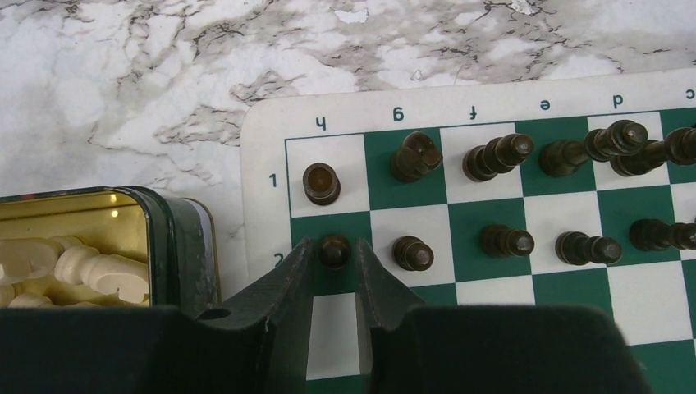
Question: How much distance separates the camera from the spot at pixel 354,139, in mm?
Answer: Approx. 171 millimetres.

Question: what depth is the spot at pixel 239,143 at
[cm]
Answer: Approx. 17.0 centimetres.

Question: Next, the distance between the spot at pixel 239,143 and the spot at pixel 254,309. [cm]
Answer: Approx. 11.2 centimetres.

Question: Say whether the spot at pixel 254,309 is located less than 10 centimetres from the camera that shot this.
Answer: Yep.

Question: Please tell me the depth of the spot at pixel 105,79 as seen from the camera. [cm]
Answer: Approx. 17.1 centimetres.

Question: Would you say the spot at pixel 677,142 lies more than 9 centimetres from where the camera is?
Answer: Yep.

